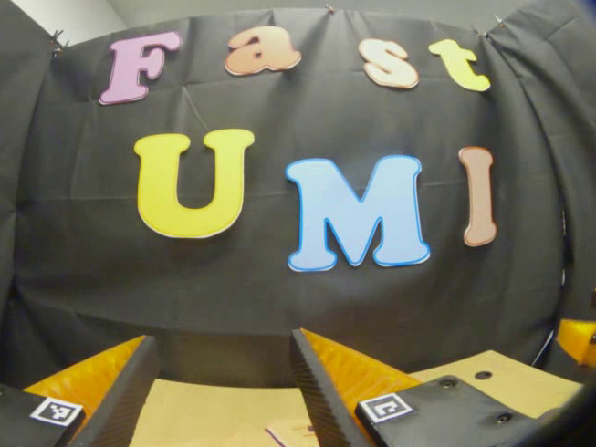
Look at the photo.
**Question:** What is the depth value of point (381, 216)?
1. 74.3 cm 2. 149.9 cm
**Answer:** 1

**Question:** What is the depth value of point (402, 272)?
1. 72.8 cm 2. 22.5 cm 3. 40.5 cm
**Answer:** 1

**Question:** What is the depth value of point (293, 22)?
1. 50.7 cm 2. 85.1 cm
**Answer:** 2

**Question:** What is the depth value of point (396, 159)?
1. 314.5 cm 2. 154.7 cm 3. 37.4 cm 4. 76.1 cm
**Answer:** 4

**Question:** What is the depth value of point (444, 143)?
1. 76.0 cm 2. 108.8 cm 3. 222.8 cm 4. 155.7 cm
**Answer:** 1

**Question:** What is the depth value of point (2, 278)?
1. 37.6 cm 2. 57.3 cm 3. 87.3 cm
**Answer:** 2

